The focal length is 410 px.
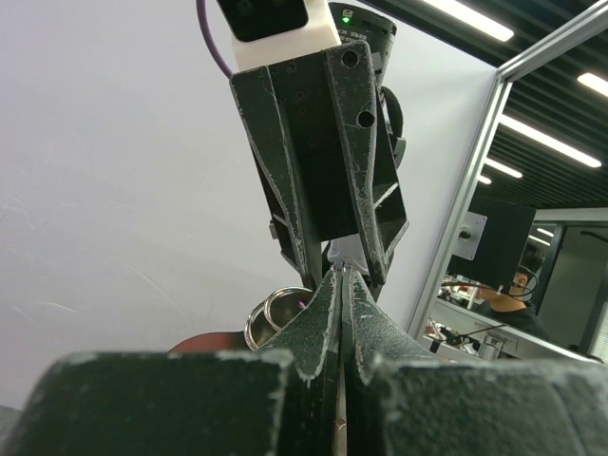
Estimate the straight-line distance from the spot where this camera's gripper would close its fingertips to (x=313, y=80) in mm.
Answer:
117

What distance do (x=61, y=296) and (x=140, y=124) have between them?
1.136 ft

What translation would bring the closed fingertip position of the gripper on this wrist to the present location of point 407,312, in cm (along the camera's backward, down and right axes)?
(-70.1, 15.9, 20.4)

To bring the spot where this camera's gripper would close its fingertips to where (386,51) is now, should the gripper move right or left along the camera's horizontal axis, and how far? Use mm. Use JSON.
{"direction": "right", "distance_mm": 44}

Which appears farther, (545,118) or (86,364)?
(545,118)

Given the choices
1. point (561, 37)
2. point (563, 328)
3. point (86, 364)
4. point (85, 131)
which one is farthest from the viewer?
point (563, 328)

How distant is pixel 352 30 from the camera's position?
27.2cm

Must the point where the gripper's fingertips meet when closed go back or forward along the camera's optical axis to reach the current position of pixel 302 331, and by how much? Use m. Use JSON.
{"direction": "back", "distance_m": 0.058}

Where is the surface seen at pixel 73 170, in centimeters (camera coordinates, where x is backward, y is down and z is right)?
(-79.0, -10.4, -41.5)

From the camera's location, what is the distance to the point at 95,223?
797 millimetres

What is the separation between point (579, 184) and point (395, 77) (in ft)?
13.261

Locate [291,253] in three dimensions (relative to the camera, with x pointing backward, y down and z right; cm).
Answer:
(-23.4, 1.4, -0.7)

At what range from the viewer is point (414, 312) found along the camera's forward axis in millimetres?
848

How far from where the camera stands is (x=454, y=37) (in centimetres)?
236.8

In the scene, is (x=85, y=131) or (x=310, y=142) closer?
(x=310, y=142)

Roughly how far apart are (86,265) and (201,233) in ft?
0.696

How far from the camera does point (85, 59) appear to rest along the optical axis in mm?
783

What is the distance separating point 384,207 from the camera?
8.88 inches

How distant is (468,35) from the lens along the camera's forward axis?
2307 millimetres

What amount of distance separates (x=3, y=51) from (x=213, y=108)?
1.186 feet

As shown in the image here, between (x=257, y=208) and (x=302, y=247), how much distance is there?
0.643 metres

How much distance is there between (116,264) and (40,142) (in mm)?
253

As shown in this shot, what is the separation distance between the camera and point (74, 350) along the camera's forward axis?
798mm

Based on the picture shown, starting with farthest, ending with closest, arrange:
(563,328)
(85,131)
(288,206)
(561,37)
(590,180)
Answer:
(563,328) > (590,180) > (85,131) > (561,37) > (288,206)

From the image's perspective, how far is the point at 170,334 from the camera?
0.812m

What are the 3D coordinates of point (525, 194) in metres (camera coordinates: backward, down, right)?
(-4.664, -0.407, 2.665)
